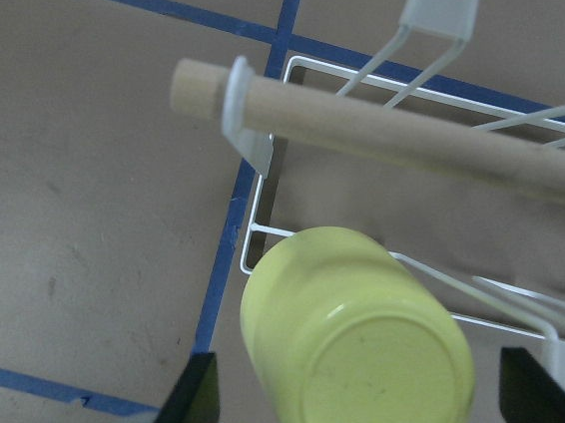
How far are the gripper fingertips from the round wooden dowel near (419, 138) in centimetres? Round it. Tell me briefly. It may not be in the frame, in which case answer "can't see it".
I'd put it at 9 centimetres.
